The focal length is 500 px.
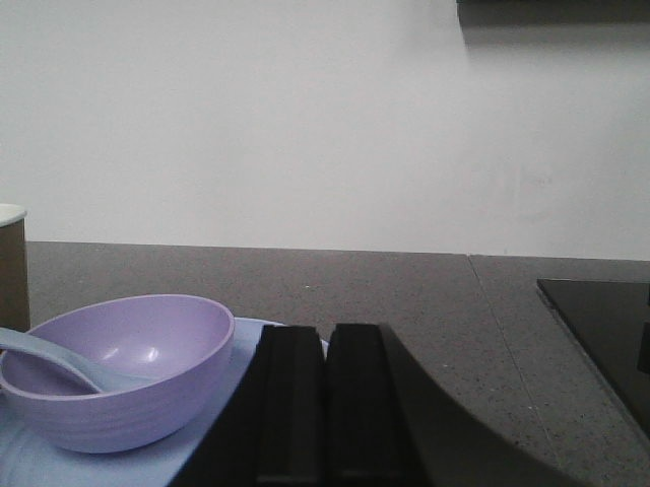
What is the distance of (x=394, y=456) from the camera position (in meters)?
0.075

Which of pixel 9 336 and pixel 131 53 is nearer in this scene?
pixel 9 336

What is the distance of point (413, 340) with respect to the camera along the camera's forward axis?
42.7cm

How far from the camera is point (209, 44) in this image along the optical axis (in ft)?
2.125

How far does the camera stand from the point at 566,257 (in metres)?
0.643

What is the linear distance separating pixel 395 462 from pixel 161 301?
0.323 meters

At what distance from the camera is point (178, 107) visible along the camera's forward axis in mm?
672

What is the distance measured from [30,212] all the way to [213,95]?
333 millimetres

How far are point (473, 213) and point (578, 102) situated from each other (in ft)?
0.577

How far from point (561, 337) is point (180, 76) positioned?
21.25 inches

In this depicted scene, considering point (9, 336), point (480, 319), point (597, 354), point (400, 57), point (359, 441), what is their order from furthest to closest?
1. point (400, 57)
2. point (480, 319)
3. point (597, 354)
4. point (9, 336)
5. point (359, 441)

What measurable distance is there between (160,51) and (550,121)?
19.61 inches

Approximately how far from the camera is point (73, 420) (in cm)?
24.6

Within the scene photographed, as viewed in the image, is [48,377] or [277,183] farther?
[277,183]

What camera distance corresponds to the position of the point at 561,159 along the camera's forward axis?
618 millimetres

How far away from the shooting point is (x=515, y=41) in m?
0.596

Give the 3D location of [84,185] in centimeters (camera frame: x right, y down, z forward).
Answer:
(-34.2, -6.1, 72.0)

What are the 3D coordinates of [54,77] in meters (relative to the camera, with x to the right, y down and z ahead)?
(-0.368, -0.205, 0.688)

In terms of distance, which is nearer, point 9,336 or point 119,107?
point 9,336

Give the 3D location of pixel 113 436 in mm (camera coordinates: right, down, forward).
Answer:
(-106, 104, 254)

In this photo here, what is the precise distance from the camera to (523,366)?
0.386m

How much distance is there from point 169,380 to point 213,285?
31.0 cm

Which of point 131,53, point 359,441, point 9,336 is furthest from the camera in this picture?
point 131,53
